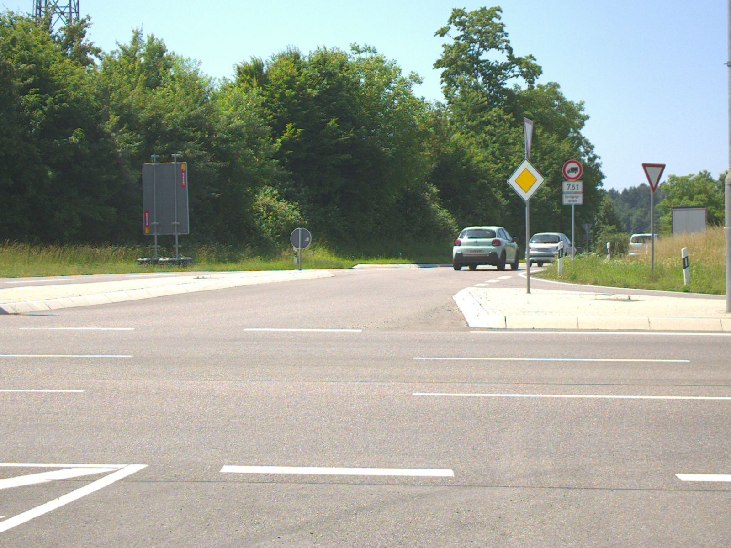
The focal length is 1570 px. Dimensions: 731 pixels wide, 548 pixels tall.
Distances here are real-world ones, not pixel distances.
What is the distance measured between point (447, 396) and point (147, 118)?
171 ft

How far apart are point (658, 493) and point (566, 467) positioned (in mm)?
993

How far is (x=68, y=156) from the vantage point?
61.8 meters

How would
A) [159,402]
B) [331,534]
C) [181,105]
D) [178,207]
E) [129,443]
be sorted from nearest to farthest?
[331,534] → [129,443] → [159,402] → [178,207] → [181,105]

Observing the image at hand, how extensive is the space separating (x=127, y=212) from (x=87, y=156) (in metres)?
2.74

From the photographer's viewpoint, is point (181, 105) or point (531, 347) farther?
point (181, 105)

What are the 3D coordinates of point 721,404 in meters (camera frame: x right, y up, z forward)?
(3.16, -1.15, 13.94)

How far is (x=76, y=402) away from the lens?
44.9ft

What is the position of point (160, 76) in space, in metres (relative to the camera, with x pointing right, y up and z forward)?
(-9.21, 8.84, 70.15)

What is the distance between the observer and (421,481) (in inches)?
386

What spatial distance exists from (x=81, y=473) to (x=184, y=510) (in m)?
1.47

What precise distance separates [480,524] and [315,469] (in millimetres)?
1956

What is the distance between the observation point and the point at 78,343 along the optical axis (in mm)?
19247

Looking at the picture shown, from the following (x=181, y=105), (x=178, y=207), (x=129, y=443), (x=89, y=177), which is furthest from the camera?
(x=181, y=105)

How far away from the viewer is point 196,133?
70622 mm

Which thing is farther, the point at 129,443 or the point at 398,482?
the point at 129,443

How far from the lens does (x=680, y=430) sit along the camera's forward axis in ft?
40.5

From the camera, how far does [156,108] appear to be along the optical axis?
2640 inches

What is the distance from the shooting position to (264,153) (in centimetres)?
7380

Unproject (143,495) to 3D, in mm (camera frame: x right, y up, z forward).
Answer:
(-1314, -1304, 9265)

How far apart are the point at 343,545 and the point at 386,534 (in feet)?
1.25

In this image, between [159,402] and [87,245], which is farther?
[87,245]

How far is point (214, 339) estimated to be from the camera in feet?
65.7
